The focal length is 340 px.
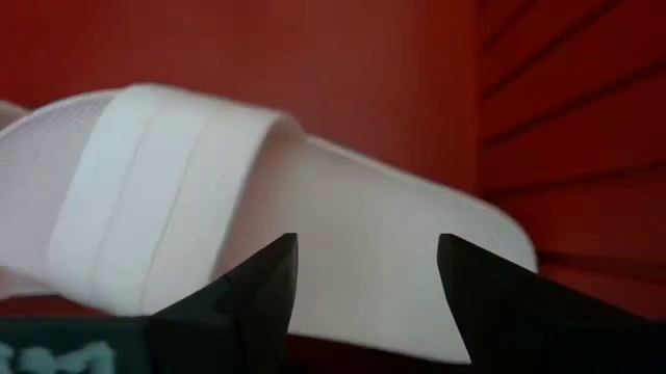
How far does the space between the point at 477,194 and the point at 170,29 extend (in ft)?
0.728

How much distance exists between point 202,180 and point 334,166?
60 millimetres

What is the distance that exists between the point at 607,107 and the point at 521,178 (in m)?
0.055

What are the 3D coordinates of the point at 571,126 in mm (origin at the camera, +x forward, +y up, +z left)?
(143, 27, -102)

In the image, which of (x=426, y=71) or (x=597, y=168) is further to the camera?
(x=426, y=71)

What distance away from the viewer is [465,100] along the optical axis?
22.3 centimetres

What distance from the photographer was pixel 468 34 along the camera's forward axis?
228 mm

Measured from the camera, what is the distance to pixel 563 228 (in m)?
0.146

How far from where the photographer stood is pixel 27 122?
0.472 feet

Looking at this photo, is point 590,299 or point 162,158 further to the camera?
point 162,158

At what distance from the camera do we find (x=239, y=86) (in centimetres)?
21.2

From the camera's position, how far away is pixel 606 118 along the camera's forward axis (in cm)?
12.7

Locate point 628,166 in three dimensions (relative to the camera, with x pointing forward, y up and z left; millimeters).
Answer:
(117, 8, -103)

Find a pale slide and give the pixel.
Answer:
(260,229)

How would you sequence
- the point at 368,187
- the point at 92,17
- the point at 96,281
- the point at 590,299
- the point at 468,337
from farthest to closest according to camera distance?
the point at 92,17, the point at 368,187, the point at 96,281, the point at 468,337, the point at 590,299

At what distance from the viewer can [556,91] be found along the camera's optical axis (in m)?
0.153

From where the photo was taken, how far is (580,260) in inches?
5.37

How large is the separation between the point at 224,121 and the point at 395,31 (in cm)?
14.5
